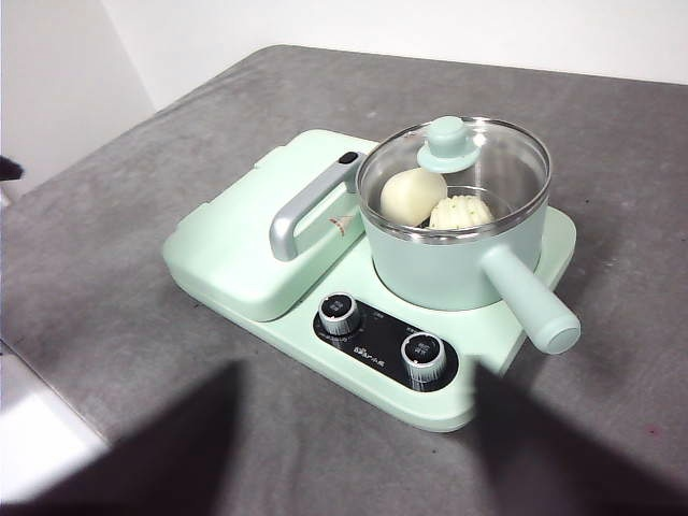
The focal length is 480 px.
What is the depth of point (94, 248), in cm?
67.2
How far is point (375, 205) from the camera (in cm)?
43.2
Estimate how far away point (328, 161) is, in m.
0.54
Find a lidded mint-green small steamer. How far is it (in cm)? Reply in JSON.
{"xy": [452, 270], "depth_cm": 37.3}
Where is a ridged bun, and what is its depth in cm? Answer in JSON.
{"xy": [461, 211], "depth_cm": 40.1}
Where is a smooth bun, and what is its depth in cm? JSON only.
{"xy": [411, 196], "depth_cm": 43.6}
